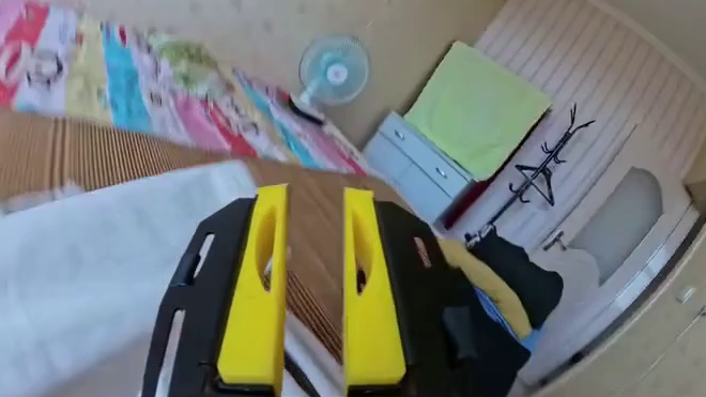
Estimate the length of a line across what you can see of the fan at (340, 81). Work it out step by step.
Actual size ≈ 35.0 cm
Opposite edges: (299, 69), (363, 88)
Size in pixels = √((363 - 299)² + (88 - 69)²) = 67 px
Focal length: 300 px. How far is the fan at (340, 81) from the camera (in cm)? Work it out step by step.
Depth = focal length · actual size / size in pixels = 300 · 35.0 / 67 = 156.7 cm
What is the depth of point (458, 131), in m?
2.284
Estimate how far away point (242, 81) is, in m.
1.410
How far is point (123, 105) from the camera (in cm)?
66.6
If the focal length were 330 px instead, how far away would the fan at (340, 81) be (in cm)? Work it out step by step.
Depth = focal length · actual size / size in pixels = 330 · 35.0 / 67 = 172.4 cm
